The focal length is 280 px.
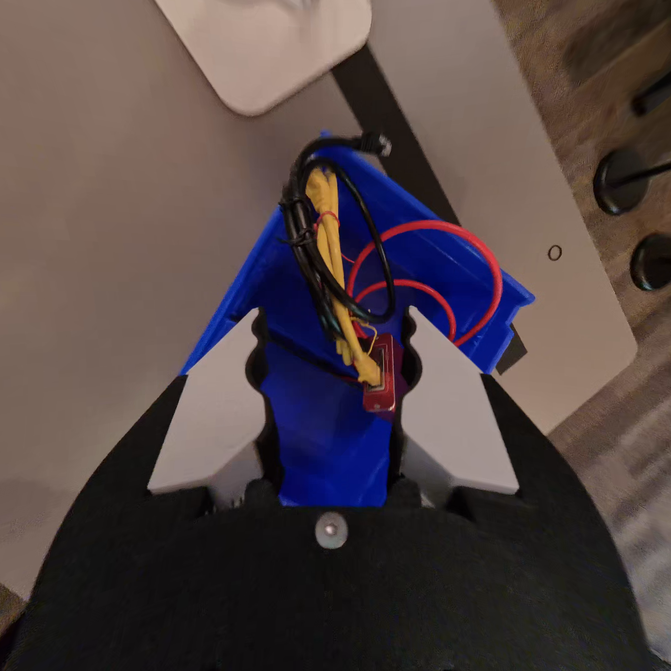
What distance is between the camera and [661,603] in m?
1.574

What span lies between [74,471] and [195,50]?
414mm

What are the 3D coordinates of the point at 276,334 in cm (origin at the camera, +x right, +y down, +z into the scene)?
(-6.3, -0.1, 30.2)

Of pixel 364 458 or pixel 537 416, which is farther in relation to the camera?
pixel 537 416

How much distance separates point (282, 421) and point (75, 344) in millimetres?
214

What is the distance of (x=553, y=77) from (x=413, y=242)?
137.4 cm

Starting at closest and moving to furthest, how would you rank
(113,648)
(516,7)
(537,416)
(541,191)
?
1. (113,648)
2. (541,191)
3. (537,416)
4. (516,7)

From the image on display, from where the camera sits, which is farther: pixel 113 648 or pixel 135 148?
pixel 135 148

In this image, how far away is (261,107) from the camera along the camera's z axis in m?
0.264

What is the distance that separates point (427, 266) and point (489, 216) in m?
0.120

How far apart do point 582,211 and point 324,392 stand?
141.8 centimetres

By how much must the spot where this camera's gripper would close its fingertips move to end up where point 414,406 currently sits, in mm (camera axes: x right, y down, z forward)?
(22, 35, -74)

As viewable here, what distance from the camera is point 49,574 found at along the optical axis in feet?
0.154

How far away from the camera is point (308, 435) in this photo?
32.3cm

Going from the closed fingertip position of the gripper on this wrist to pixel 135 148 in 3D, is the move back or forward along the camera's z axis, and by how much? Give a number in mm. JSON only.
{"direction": "forward", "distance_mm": 102}

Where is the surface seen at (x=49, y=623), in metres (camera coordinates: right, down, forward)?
(-0.043, 0.043, 0.042)

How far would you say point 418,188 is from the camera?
1.009 feet

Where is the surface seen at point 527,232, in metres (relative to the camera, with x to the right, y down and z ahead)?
(0.231, -0.124, 0.339)

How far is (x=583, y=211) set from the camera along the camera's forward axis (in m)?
1.140

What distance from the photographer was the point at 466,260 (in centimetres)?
23.7

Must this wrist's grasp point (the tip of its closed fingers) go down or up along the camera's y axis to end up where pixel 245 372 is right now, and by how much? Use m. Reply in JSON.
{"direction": "down", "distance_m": 0.027}

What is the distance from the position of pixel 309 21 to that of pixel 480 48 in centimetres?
18.0

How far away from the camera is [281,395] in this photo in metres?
0.311

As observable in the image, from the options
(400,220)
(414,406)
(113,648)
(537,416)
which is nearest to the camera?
(113,648)

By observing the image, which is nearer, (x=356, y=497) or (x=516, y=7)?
(x=356, y=497)

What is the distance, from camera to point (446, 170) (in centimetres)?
31.0

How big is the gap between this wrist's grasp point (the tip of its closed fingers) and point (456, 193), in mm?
257
